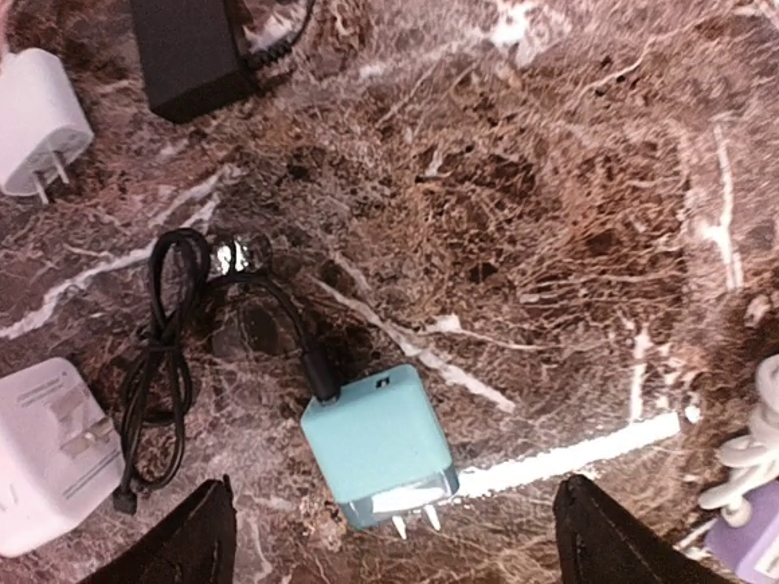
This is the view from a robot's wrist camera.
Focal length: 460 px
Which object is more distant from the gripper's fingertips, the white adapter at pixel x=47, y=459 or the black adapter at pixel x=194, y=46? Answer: The black adapter.
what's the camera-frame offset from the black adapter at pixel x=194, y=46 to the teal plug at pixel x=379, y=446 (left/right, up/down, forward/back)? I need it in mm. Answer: 59 millimetres right, 126 millimetres down, 8 millimetres forward.
